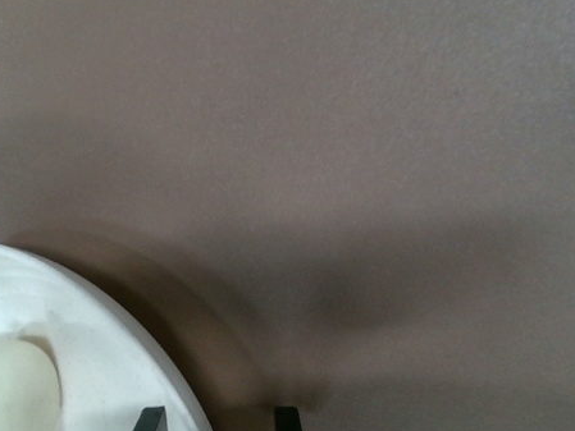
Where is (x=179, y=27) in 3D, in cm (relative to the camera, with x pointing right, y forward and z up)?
(-3.3, 15.4, 5.7)

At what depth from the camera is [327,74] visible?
14.1 cm

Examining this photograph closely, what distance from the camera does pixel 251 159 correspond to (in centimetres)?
15.2

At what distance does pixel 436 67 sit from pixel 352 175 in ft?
0.113

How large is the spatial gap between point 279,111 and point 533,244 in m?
0.076

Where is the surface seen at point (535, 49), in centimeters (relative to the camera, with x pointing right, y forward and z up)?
(5.8, 12.3, 3.9)

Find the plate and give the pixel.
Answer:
[108,329]

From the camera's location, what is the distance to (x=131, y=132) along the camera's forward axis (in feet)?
0.540

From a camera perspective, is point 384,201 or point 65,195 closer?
point 384,201

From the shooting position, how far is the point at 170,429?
0.153 m

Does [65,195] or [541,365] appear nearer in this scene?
[541,365]

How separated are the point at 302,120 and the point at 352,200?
0.027 meters

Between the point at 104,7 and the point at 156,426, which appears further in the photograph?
the point at 104,7

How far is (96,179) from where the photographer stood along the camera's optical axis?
17.2 cm

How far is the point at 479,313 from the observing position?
13.5 cm

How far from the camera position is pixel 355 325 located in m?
0.147

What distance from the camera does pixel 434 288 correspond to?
13.8cm

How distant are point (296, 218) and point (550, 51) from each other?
0.247 ft
